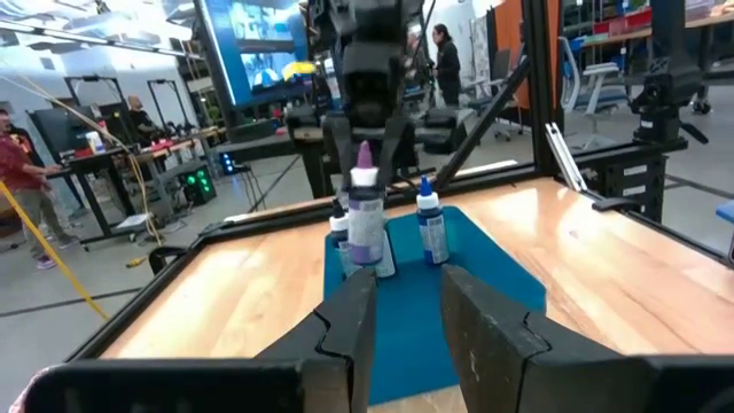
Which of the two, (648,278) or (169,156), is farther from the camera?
(169,156)

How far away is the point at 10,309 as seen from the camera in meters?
2.67

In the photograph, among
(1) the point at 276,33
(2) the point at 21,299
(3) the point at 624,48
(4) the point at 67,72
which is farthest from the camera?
(4) the point at 67,72

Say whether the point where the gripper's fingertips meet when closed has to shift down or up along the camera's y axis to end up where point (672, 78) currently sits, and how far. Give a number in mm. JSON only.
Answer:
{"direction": "up", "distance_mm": 244}

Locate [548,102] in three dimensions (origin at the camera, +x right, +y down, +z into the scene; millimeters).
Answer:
(325, -196, 671)

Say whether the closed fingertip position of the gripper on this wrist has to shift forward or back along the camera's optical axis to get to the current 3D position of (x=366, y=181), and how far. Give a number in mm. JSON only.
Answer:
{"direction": "forward", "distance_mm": 240}

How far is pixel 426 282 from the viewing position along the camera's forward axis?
1.514 ft

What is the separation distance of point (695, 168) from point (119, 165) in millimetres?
4588

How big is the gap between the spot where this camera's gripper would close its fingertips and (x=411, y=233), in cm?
40.3

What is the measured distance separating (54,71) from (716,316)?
5.00 m

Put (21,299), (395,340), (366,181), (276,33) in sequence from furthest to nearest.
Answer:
(21,299), (276,33), (366,181), (395,340)

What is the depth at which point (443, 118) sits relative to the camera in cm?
38.7

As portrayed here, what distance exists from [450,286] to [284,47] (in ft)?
5.12

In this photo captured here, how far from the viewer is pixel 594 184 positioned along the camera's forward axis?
2.290ft

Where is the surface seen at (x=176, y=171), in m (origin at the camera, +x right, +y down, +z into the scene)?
(-1.939, -0.386, 3.687)

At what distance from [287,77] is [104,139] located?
3.04 m

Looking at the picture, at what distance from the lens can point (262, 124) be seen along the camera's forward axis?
125.3cm

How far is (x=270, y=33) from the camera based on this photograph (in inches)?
54.48

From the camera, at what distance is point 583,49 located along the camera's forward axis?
3.42 metres

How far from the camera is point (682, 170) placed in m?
2.28

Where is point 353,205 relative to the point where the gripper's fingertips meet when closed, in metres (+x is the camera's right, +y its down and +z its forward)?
(-0.026, -0.023, 0.249)

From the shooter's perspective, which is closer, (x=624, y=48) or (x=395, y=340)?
(x=395, y=340)

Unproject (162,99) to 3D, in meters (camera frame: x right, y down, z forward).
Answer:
(-2.389, -1.275, 4.231)

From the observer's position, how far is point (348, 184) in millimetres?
359

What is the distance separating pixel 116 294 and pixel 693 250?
9.792ft

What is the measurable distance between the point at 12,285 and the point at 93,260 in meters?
0.67
